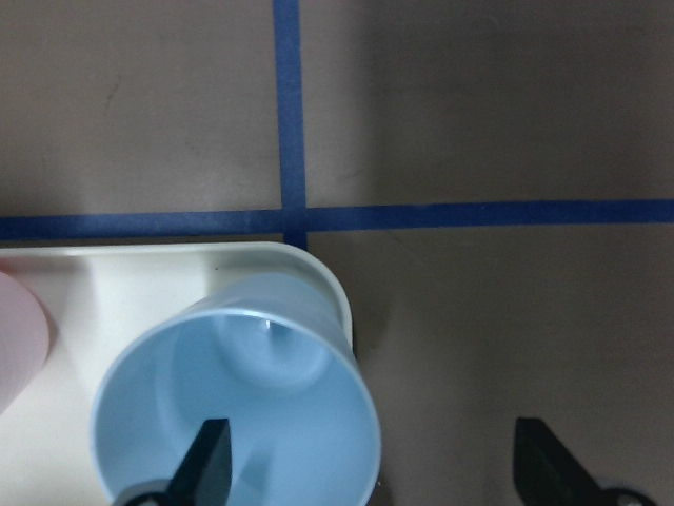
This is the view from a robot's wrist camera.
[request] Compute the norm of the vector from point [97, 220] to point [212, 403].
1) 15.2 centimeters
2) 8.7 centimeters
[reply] 2
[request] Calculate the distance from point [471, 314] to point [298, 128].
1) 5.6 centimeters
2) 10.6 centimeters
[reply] 2
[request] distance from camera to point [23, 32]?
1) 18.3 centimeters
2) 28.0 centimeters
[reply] 1
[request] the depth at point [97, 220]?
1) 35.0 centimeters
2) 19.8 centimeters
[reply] 2
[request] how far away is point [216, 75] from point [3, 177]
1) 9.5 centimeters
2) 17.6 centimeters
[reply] 1
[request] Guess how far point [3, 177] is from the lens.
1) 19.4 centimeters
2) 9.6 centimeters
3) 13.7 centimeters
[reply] 1
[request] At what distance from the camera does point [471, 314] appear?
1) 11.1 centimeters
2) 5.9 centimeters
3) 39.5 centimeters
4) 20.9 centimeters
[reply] 4
